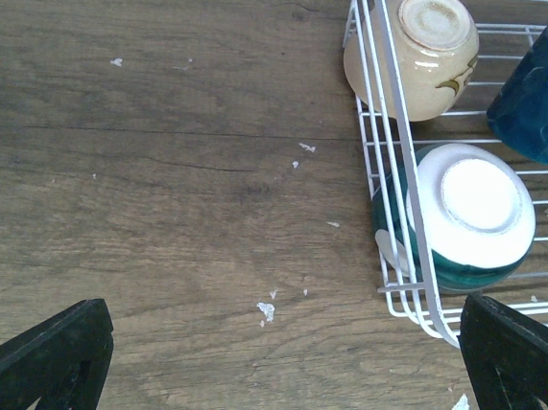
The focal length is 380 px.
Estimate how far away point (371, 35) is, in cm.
29.4
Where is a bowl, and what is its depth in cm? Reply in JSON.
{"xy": [476, 204], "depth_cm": 24.5}
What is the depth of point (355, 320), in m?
0.29
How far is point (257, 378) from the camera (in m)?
0.27
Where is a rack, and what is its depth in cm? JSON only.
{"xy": [534, 290], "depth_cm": 31.6}
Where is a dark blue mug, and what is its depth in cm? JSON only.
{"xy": [536, 115], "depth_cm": 28.5}
